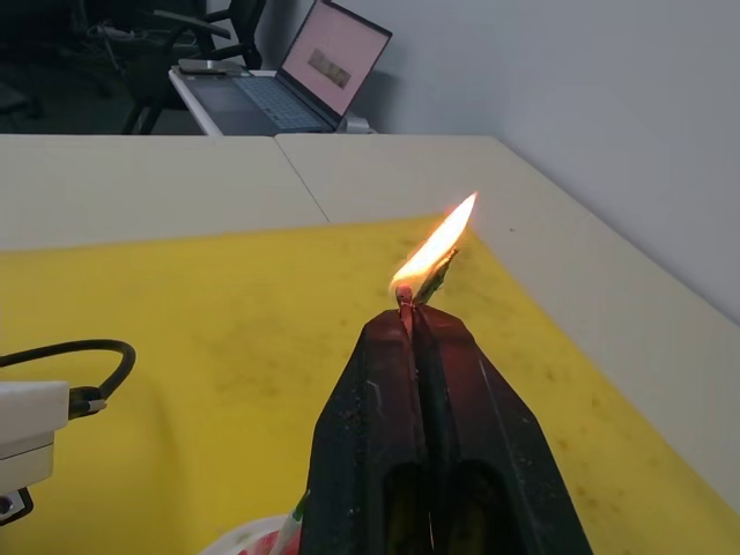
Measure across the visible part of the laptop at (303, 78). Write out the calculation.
Actual size ≈ 37.9 cm
Edges: (220, 127), (386, 30)
Size in pixels = √((386 - 220)² + (127 - 30)²) = 192 px
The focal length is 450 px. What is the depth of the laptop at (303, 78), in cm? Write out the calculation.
Distance = focal length · actual size / size in pixels = 450 · 37.9 / 192 = 88.8 cm
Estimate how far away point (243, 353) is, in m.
0.30
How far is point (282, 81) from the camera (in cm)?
107.9
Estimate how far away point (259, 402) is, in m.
0.27
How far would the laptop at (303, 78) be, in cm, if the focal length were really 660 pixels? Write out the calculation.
Distance = focal length · actual size / size in pixels = 660 · 37.9 / 192 = 130.3 cm
